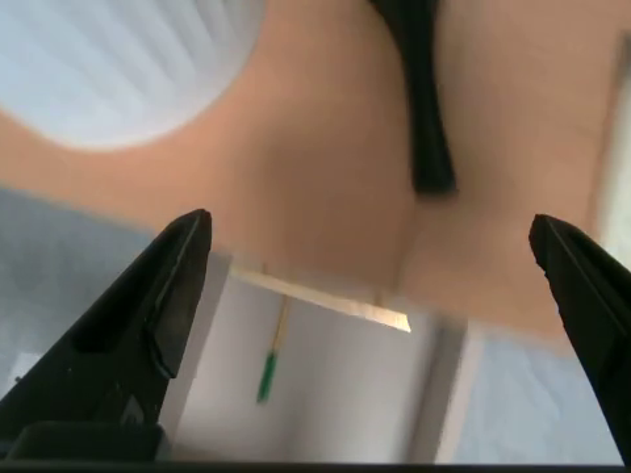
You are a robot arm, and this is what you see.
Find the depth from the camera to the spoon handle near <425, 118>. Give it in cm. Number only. 20.6
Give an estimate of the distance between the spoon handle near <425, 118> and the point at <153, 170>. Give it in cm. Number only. 14.0
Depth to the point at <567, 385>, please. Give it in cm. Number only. 88.4
